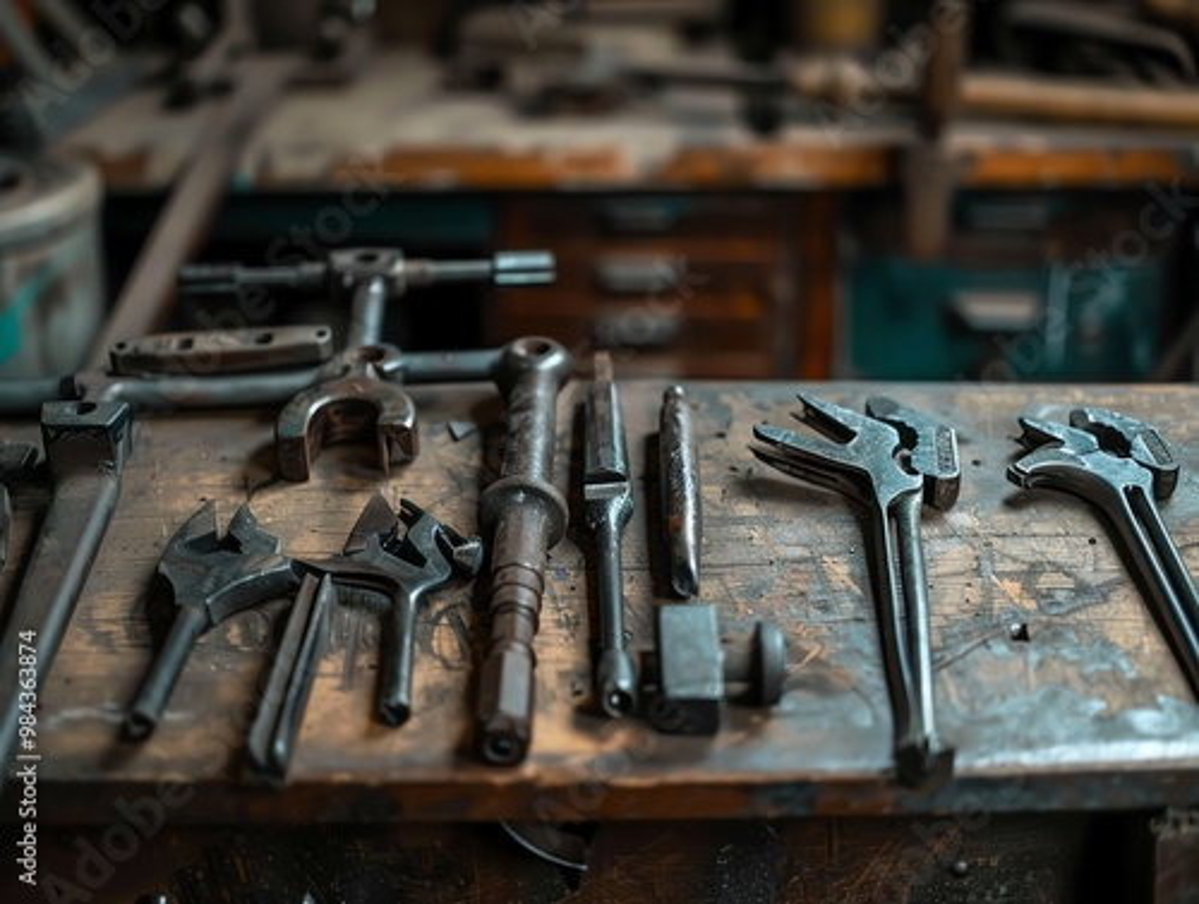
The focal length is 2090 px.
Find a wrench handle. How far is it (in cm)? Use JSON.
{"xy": [917, 615], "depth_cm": 104.8}
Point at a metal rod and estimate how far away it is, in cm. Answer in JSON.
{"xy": [193, 205], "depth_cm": 170.3}
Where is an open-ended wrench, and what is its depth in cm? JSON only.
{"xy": [893, 509], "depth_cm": 111.9}
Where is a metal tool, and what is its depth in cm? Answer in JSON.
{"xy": [521, 540], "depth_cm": 107.4}
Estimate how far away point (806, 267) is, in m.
1.887
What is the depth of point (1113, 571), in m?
1.090
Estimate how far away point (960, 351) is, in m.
1.920
